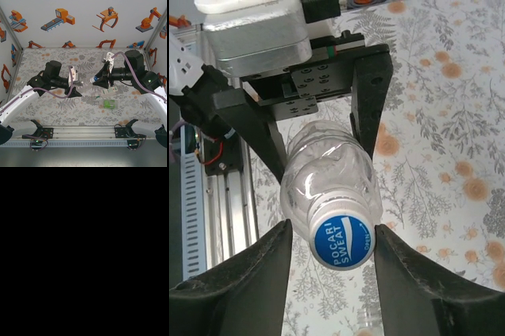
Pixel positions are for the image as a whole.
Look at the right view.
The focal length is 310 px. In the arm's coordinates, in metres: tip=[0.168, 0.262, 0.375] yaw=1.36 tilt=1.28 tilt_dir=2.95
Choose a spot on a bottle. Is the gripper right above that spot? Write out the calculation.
Bottle: pixel (330, 170)
Spot straight below the gripper: (332, 229)
Offset right in the picture ≈ -0.003 m
Offset up in the picture ≈ 0.042 m
Picture right, in the arm's axes = (cos(yaw), sin(yaw)) = (cos(1.36), sin(1.36)) = (0.209, 0.978)
Picture up, in the arm's axes = (-sin(yaw), cos(yaw)) = (-0.978, 0.209)
Move = offset right * picture right + offset up * picture up = -0.003 * (0.209, 0.978) + 0.042 * (-0.978, 0.209) = (-0.042, 0.006) m
New position = tip + move = (0.168, 0.262) + (-0.042, 0.006) = (0.126, 0.268) m
Distance to move = sqrt((-0.042)^2 + 0.006^2) = 0.042 m
Lined up (within 0.02 m)? 0.042 >= 0.02, so no
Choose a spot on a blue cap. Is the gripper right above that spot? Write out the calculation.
Blue cap: pixel (344, 241)
Spot straight below the gripper: (332, 229)
Offset right in the picture ≈ 0.007 m
Offset up in the picture ≈ -0.008 m
Picture right, in the arm's axes = (cos(yaw), sin(yaw)) = (cos(1.36), sin(1.36)) = (0.209, 0.978)
Picture up, in the arm's axes = (-sin(yaw), cos(yaw)) = (-0.978, 0.209)
Move = offset right * picture right + offset up * picture up = 0.007 * (0.209, 0.978) + (-0.008) * (-0.978, 0.209) = (0.009, 0.005) m
New position = tip + move = (0.168, 0.262) + (0.009, 0.005) = (0.177, 0.267) m
Distance to move = sqrt(0.009^2 + 0.005^2) = 0.010 m
Lined up (within 0.02 m)? 0.010 < 0.02, so yes
